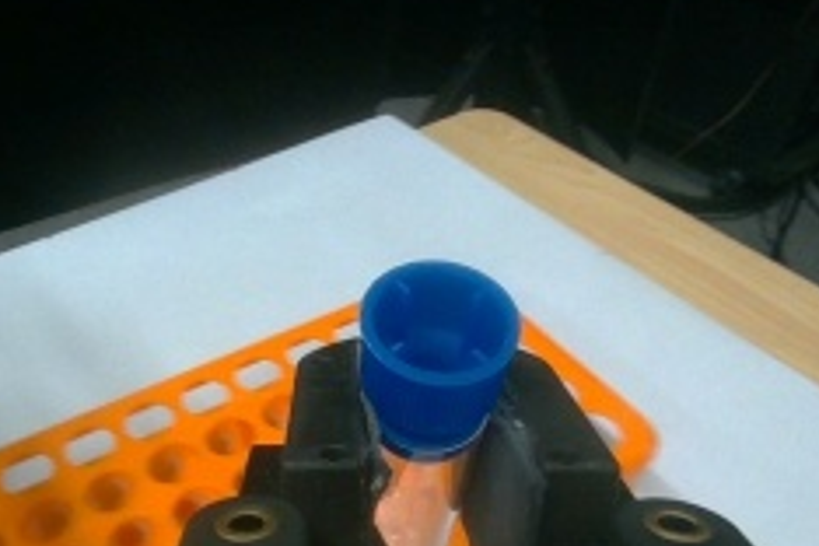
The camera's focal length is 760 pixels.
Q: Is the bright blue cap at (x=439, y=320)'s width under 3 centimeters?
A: Yes.
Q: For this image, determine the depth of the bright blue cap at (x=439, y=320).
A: Somewhere near 70 millimeters.
